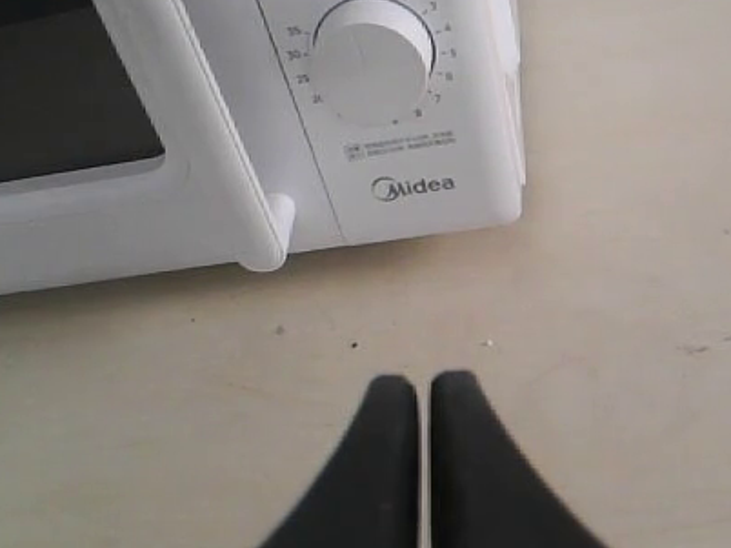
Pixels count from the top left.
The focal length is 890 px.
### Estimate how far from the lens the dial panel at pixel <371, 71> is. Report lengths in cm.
Roughly 32.9 centimeters.

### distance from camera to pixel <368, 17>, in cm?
Roughly 31.6 centimeters.

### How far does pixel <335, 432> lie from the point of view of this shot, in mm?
Roughly 356 millimeters.

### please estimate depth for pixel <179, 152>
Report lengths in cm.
Roughly 37.1 centimeters.

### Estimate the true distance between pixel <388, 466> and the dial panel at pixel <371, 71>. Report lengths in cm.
Roughly 25.6 centimeters.

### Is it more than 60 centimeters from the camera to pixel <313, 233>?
No.

